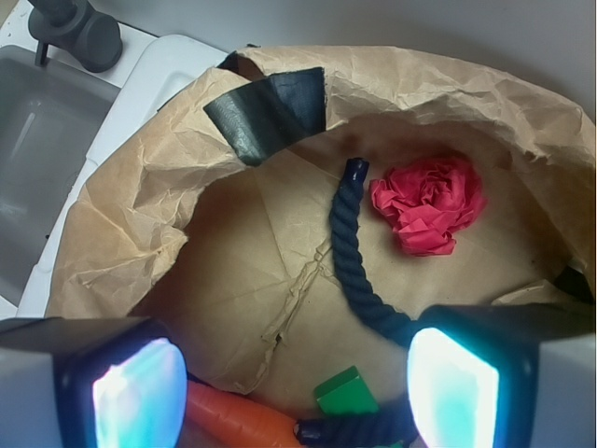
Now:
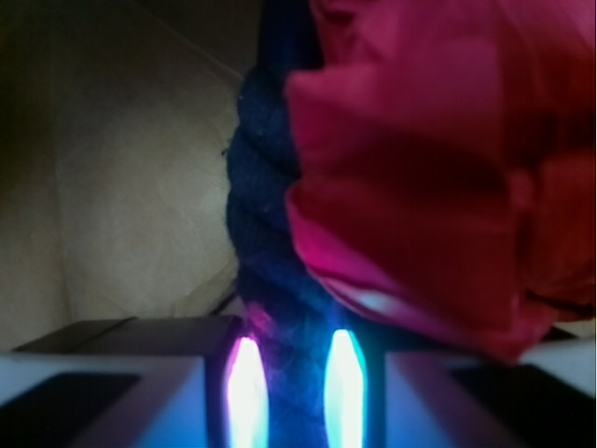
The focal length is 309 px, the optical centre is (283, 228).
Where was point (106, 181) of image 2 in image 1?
[287, 212]
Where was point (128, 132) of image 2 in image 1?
[291, 195]
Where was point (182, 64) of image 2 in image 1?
[305, 170]
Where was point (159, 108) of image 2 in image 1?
[300, 186]
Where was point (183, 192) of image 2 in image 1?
[313, 212]
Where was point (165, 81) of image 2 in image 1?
[301, 177]
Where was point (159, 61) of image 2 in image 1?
[297, 170]
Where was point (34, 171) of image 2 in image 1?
[258, 211]
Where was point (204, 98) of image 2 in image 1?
[315, 181]
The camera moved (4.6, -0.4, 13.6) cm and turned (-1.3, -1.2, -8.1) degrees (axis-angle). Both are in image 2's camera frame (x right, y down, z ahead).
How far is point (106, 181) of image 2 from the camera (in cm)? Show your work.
In image 1: (287, 212)
Lens distortion: small
Without the rotation = (287, 212) rotated by (1.3, 1.2, 8.1) degrees = (296, 206)
Disparity in x = 296 - 106 = 190 px
Pixels from centre = 296 - 283 = 13 px
Depth = (focal length * move right - pixels from centre * move ahead) / disparity = (309 * 4.6 - 13 * 13.6) / 190 = (1421.4 - 176.8) / 190 = 1244.6 / 190 = 6.6 cm
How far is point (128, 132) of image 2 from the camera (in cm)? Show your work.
In image 1: (291, 195)
Lens distortion: small
Without the rotation = (291, 195) rotated by (1.3, 1.2, 8.1) degrees = (303, 190)
Disparity in x = 303 - 128 = 175 px
Pixels from centre = 303 - 283 = 20 px
Depth = (focal length * move right - pixels from centre * move ahead) / disparity = (309 * 4.6 - 20 * 13.6) / 175 = (1421.4 - 272) / 175 = 1149.4 / 175 = 6.6 cm
